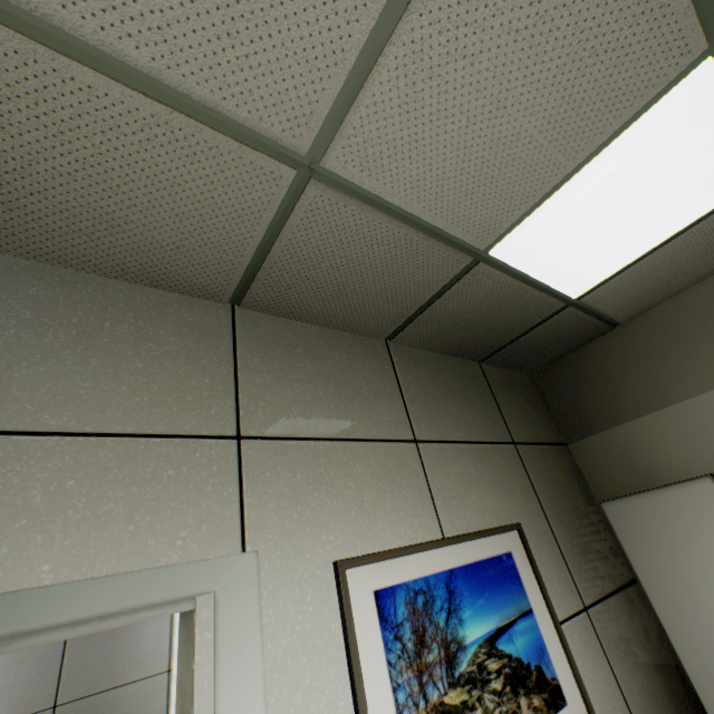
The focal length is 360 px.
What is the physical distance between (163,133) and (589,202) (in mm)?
1764

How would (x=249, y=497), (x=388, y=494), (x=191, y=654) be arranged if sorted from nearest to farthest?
(x=191, y=654)
(x=249, y=497)
(x=388, y=494)

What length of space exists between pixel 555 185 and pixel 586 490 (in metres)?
2.40

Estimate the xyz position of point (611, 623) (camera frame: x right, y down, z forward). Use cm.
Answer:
(154, 160, 215)

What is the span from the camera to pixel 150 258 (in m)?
1.44

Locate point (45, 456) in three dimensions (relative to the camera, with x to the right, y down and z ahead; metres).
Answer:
(-0.93, 0.30, 1.07)

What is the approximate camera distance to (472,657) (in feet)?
4.94

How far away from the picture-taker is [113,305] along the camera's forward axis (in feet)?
4.70

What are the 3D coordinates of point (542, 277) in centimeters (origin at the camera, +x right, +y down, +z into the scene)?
(109, -47, 209)

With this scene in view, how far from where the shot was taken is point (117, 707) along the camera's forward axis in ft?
9.81

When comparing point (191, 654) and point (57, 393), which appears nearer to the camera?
point (191, 654)

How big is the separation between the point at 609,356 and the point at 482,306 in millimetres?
1463

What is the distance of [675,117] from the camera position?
4.51 feet

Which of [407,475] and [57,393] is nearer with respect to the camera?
[57,393]

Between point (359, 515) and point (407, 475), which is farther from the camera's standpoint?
point (407, 475)

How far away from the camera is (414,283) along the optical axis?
1907 mm

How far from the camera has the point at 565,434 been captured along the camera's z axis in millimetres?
3070

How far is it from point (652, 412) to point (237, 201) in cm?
307

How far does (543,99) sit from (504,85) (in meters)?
0.17

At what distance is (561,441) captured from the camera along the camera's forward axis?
3.02 m

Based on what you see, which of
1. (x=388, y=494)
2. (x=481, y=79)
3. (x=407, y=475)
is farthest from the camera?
(x=407, y=475)

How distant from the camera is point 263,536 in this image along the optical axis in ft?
4.26

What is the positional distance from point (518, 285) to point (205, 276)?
1702mm
